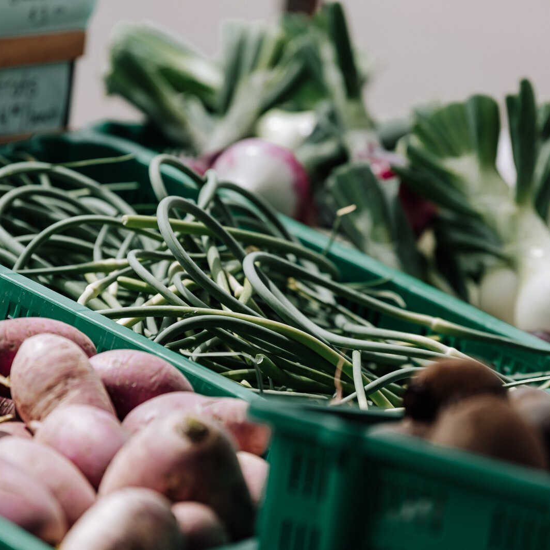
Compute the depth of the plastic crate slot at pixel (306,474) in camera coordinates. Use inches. 25.2 in
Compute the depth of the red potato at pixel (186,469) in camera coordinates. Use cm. 67.0 cm
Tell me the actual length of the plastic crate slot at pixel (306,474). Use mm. 24 mm
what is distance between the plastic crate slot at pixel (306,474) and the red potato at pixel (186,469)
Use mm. 68 mm
